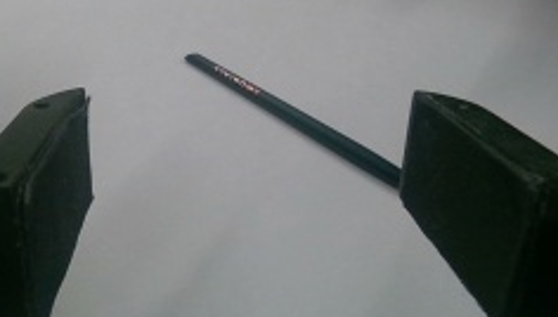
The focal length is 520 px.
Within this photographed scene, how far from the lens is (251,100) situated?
0.237 metres

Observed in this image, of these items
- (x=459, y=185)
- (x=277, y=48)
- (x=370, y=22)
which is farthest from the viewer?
(x=370, y=22)

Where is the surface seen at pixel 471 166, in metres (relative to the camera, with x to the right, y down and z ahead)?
(0.031, 0.001, 0.090)

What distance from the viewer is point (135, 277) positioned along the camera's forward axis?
6.91 inches

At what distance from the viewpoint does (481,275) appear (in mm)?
89

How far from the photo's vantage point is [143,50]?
233mm

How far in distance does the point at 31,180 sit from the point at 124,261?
11.4 centimetres

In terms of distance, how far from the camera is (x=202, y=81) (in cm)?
23.4

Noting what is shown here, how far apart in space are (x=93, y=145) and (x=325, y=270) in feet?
0.335

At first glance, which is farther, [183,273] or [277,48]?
[277,48]

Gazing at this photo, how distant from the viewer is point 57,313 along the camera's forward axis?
16.1cm

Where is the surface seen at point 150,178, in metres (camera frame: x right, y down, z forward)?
(-0.051, 0.008, 0.199)

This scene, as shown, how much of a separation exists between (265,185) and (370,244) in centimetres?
4.7

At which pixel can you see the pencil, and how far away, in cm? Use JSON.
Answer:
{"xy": [287, 117], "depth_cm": 23.4}

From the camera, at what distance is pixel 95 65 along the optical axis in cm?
22.1

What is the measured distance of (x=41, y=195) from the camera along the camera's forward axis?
2.91 inches

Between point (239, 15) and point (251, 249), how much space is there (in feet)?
0.430

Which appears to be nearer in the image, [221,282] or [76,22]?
[221,282]
